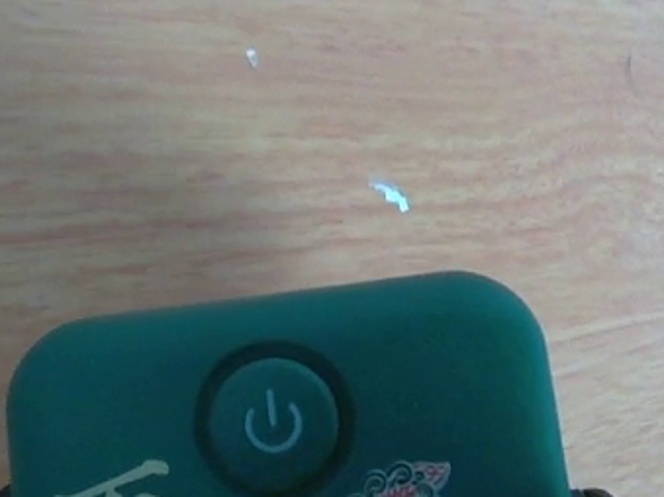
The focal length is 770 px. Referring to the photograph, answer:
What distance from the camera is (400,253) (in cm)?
16.7

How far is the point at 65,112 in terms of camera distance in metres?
0.133

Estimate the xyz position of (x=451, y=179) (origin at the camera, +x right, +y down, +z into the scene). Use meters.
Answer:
(0.027, -0.016, 0.177)

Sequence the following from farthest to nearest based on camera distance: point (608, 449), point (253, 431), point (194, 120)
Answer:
1. point (608, 449)
2. point (194, 120)
3. point (253, 431)

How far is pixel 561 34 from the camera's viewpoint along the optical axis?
7.95 inches

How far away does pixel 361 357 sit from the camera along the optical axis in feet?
0.251

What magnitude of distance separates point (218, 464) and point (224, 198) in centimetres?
8.0

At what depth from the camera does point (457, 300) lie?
0.079 m

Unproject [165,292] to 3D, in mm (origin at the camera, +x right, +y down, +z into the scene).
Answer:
(-30, 8, 139)

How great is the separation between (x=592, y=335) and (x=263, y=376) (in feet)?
0.463

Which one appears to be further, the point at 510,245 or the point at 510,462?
the point at 510,245

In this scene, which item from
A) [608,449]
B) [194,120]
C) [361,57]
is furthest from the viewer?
[608,449]

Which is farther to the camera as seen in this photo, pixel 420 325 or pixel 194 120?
pixel 194 120

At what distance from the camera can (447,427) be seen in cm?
7.6

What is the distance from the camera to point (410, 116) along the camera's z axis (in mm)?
173

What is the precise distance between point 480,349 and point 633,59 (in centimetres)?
16.7

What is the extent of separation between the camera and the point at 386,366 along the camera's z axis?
0.077 metres

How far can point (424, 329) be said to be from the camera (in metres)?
0.078

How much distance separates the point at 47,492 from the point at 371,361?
3.4 centimetres

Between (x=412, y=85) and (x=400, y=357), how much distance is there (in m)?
0.109

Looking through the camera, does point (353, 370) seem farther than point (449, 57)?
No

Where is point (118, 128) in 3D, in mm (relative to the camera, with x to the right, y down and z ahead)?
(-39, -22, 138)

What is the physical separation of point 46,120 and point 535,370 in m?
0.095
